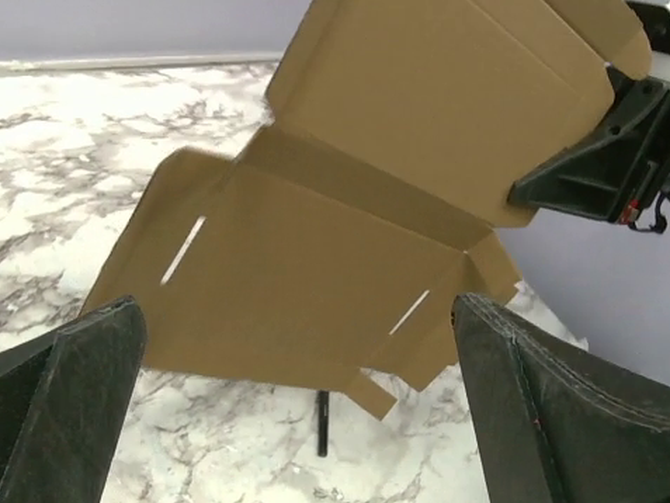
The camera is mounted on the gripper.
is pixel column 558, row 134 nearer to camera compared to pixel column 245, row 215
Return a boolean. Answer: false
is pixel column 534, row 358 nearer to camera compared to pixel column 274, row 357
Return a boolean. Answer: true
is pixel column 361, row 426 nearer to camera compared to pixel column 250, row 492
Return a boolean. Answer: false
